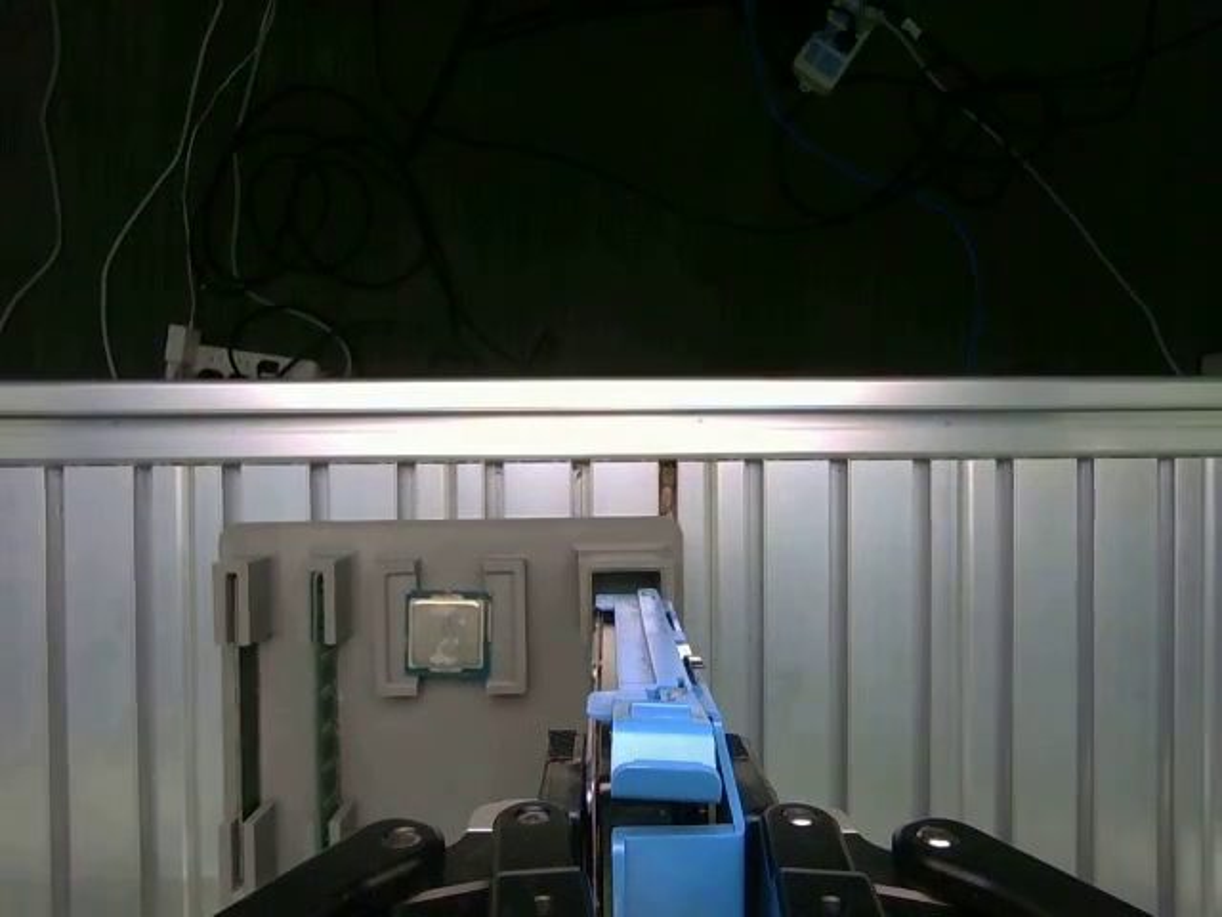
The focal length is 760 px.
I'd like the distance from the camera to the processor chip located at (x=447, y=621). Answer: 324 mm, roughly.
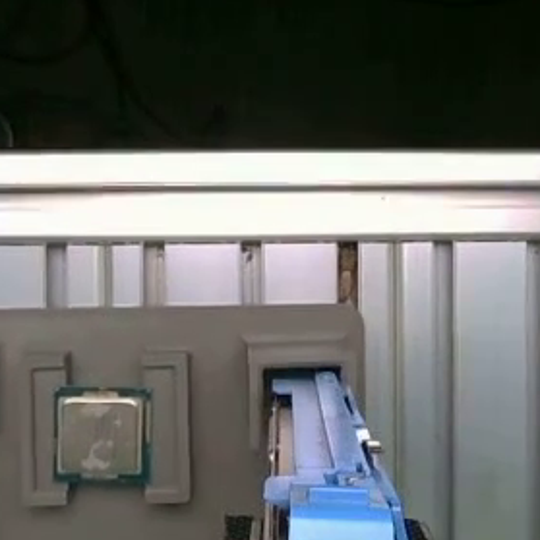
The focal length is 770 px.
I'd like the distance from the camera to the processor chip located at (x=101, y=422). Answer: 292 mm, roughly.
